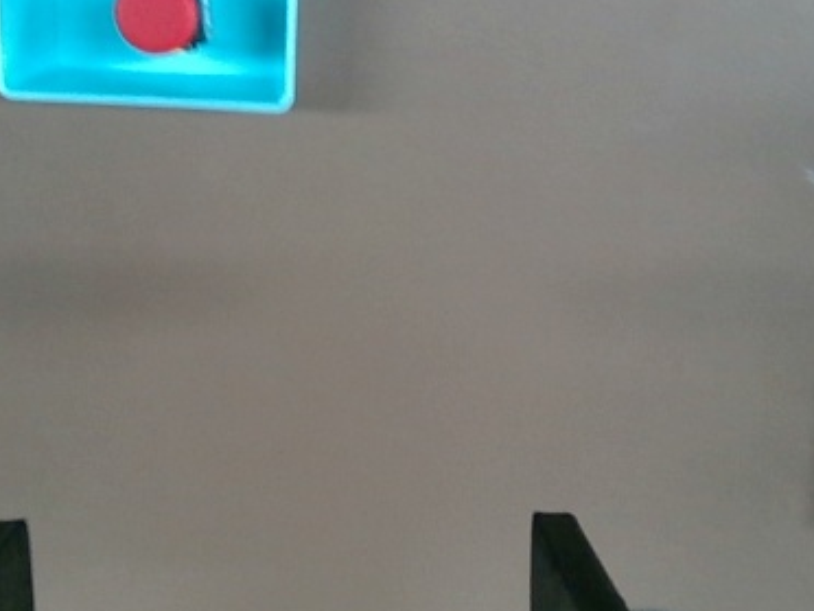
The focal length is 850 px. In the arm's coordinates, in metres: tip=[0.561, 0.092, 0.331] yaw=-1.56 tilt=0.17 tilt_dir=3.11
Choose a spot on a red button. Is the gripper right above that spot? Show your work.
Red button: at (154, 9)
Going straight down, the gripper lands at: (324, 174)
Gap right in the picture ~ -0.076 m
Gap up in the picture ~ 0.096 m
Picture right, in the arm's axes = (cos(yaw), sin(yaw)) = (cos(-1.56), sin(-1.56)) = (0.011, -1.000)
Picture up, in the arm's axes = (-sin(yaw), cos(yaw)) = (1.000, 0.011)
Move = gap right * picture right + gap up * picture up = -0.076 * (0.011, -1.000) + 0.096 * (1.000, 0.011) = (0.095, 0.077) m
New position = tip + move = (0.561, 0.092) + (0.095, 0.077) = (0.656, 0.169) m
Length of the move = sqrt(0.095**2 + 0.077**2) = 0.122 m
Lined up (within 0.02 m)? 0.122 >= 0.02, so no
